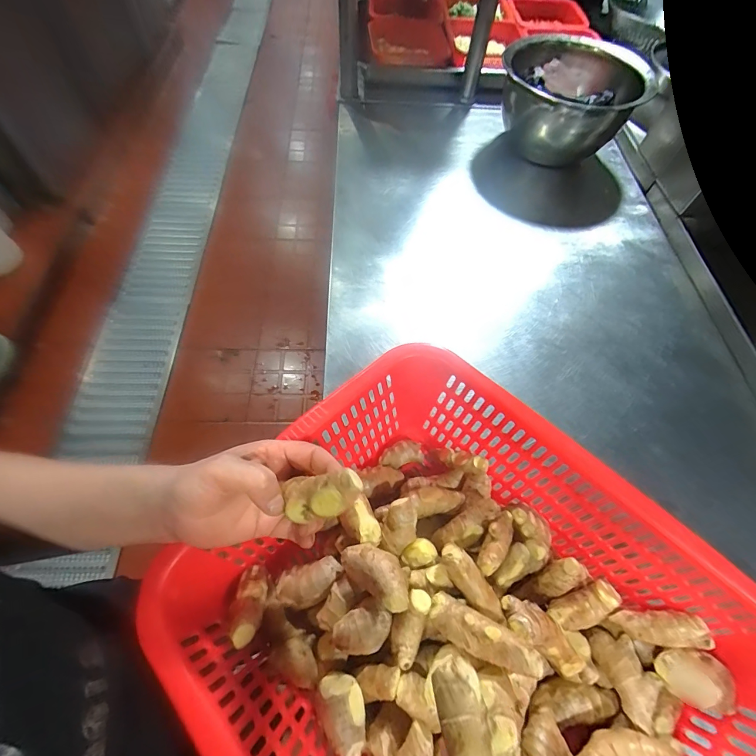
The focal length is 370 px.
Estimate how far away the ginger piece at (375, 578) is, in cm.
32.9
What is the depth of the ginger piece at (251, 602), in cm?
32.5
